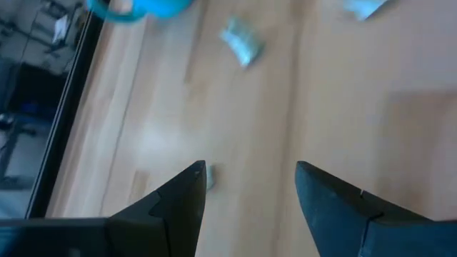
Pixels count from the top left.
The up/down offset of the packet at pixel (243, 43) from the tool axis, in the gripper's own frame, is 6 cm up.
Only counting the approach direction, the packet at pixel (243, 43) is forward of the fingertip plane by 12 cm.
